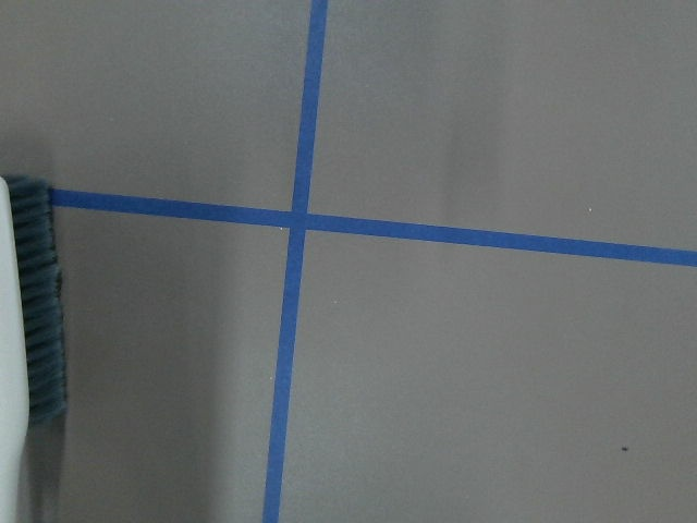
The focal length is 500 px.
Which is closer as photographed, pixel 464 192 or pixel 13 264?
pixel 13 264

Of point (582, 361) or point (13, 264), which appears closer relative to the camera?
point (13, 264)

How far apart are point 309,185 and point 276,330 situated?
0.306ft

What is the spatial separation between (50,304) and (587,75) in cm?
36.2

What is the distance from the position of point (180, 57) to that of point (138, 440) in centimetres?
23.7

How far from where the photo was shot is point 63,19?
0.982ft

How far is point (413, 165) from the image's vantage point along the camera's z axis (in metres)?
0.32

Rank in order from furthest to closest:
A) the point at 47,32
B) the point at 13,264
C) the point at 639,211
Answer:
the point at 639,211, the point at 47,32, the point at 13,264

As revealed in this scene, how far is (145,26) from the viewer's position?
303mm

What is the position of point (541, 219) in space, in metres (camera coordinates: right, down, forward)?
(0.124, -0.026, 0.327)

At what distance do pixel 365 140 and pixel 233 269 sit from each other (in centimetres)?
11.5

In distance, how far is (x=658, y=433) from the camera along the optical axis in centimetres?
33.9

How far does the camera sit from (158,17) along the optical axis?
30.3 cm

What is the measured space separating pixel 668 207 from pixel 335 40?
0.24 metres

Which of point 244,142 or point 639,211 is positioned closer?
point 244,142

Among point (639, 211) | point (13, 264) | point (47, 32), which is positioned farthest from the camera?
point (639, 211)

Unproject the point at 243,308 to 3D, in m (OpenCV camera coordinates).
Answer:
(-0.066, 0.030, 0.314)

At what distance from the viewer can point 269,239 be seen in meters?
0.31

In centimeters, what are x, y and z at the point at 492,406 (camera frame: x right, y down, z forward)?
(9.3, 9.6, 32.9)

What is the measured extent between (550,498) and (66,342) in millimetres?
325

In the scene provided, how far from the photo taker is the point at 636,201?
1.087 ft

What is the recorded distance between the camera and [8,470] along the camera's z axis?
0.851 ft

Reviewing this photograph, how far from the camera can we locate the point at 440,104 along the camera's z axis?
319mm
